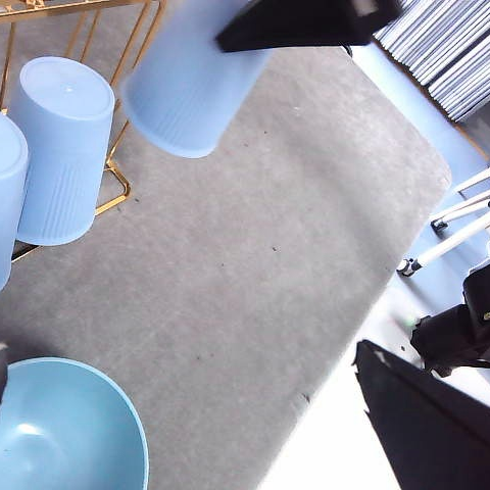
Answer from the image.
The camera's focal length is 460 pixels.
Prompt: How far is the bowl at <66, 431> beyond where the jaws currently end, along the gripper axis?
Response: ~14.1 cm

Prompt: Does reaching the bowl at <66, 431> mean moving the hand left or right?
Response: left

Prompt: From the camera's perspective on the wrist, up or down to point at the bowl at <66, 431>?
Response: down

